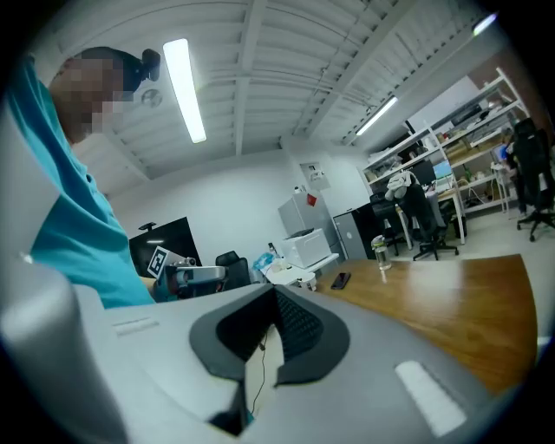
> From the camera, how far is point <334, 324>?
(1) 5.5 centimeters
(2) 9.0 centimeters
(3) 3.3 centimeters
1
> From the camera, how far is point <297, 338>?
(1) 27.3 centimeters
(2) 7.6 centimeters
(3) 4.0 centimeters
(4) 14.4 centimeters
2
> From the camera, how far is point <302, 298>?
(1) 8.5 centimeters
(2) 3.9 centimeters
1
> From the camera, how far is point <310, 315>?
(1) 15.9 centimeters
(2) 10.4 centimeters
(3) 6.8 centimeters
3
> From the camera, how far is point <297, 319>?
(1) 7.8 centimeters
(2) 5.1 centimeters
1
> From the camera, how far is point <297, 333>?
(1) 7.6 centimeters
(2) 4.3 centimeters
1
